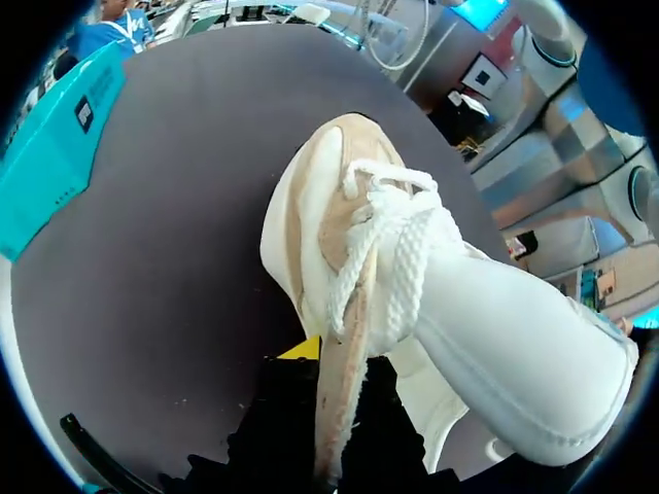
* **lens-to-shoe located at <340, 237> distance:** 8.8 centimeters
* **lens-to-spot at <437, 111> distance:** 147.6 centimeters
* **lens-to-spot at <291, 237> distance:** 11.3 centimeters
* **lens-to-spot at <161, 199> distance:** 18.2 centimeters
